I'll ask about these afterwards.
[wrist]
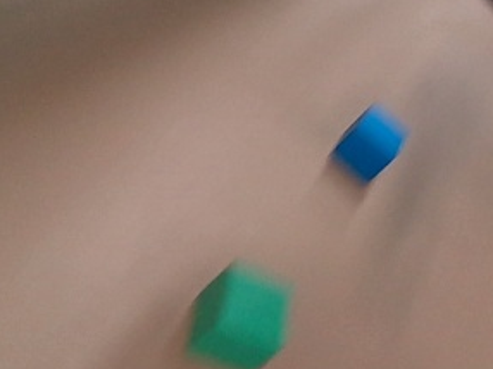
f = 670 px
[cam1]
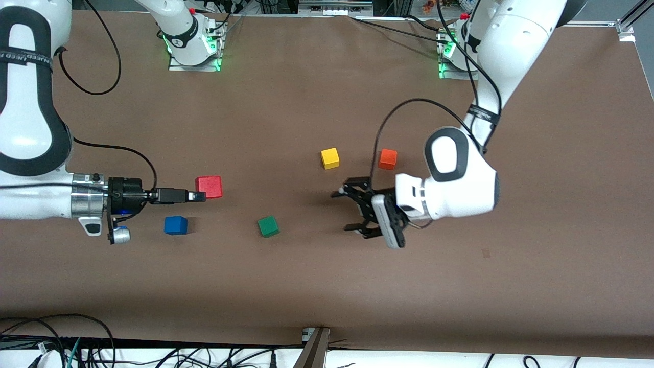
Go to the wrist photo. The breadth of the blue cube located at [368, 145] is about 5.3 centimetres.
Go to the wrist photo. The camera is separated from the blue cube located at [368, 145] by 67.7 centimetres.
